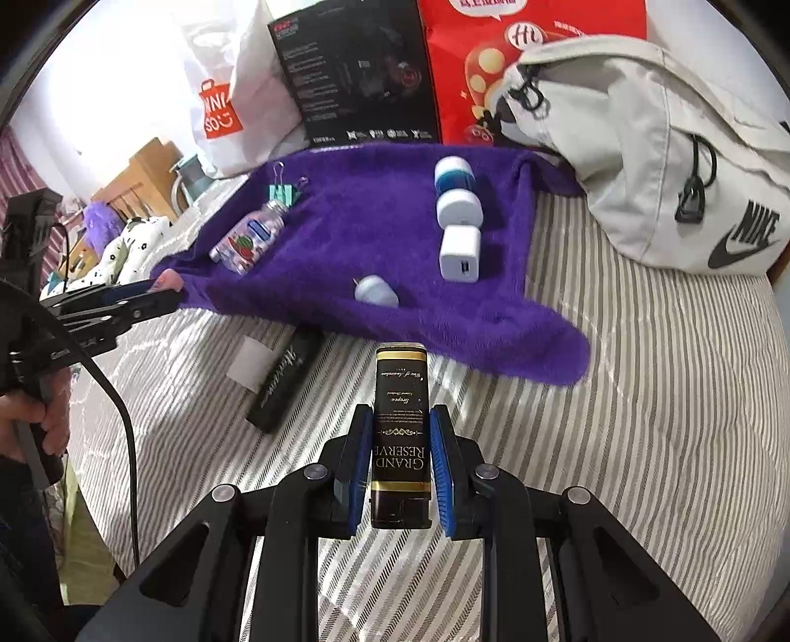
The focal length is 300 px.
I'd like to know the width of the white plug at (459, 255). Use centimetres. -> I'd put it at 3 centimetres.
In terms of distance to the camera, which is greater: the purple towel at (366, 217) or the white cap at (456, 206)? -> I think the purple towel.
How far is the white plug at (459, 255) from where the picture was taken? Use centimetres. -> Maybe 19 centimetres.
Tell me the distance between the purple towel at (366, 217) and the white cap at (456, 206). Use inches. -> Around 4 inches.
